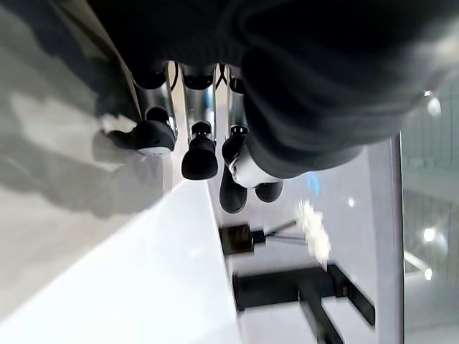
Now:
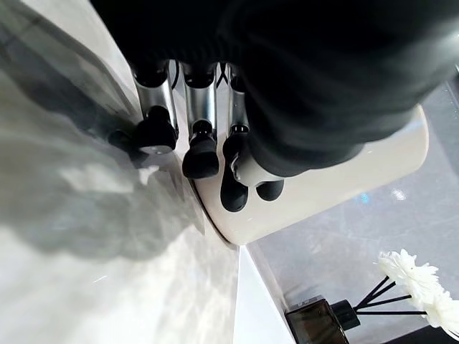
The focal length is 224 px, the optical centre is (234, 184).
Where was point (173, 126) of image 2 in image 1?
on the gripper
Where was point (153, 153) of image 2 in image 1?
on the gripper
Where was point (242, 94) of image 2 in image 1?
on the gripper
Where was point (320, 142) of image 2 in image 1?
on the gripper
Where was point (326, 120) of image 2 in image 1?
on the gripper
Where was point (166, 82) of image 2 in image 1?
on the gripper
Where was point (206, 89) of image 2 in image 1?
on the gripper
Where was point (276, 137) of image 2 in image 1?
on the gripper
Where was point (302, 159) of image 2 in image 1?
on the gripper
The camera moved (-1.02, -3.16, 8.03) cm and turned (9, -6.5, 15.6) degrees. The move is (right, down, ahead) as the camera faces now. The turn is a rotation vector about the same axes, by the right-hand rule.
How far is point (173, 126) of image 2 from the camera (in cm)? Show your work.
Match in image 1: it moves with the camera, so can't triangulate
Depth by eye ≈ 12.3 cm
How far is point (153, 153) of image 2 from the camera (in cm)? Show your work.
Match in image 1: it moves with the camera, so can't triangulate
Depth by eye ≈ 11.6 cm
